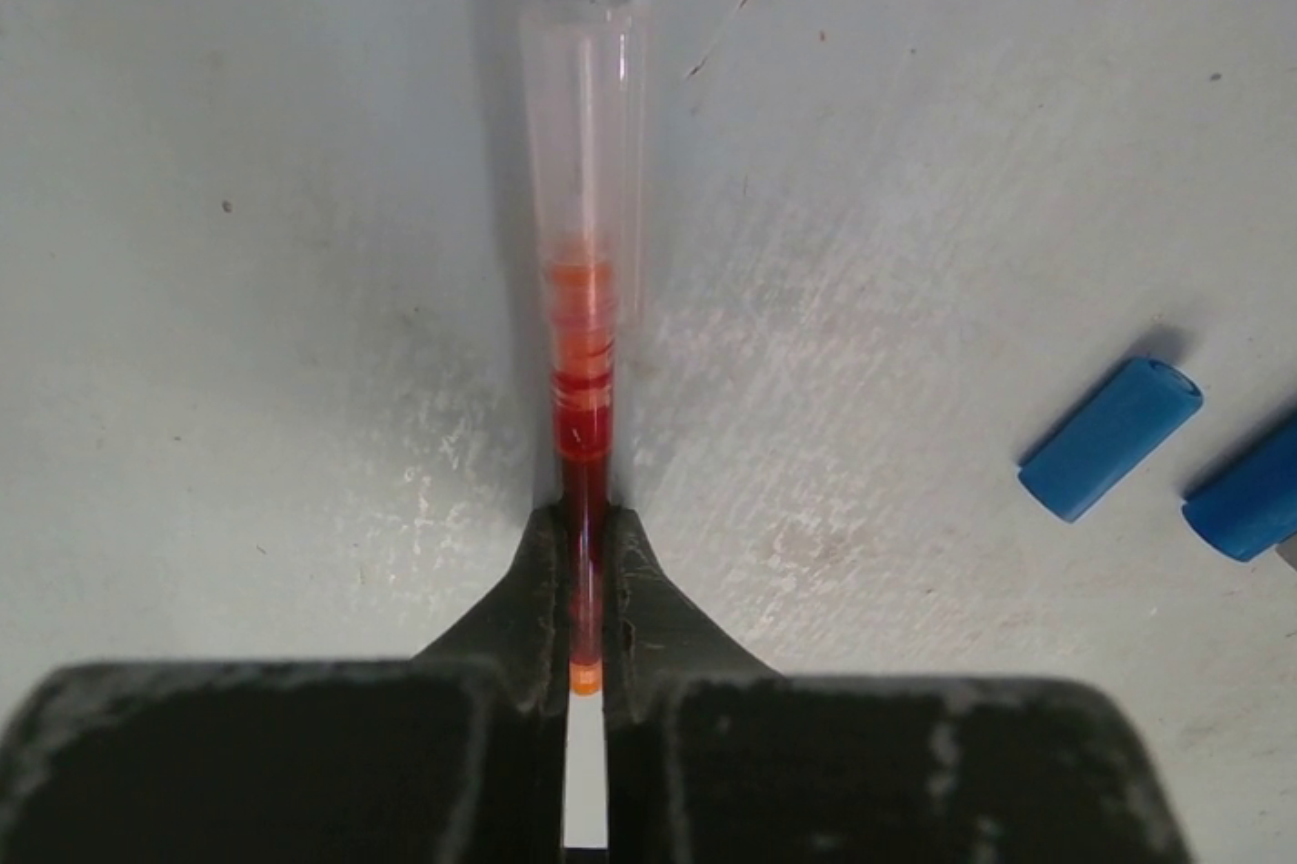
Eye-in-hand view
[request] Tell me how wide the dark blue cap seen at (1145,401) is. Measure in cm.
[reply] 1.3 centimetres
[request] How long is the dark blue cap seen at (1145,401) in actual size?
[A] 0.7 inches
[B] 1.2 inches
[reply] [B] 1.2 inches
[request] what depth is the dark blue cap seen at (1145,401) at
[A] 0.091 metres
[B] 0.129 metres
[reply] [B] 0.129 metres
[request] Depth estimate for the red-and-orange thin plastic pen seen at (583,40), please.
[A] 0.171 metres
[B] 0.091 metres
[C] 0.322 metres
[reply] [B] 0.091 metres
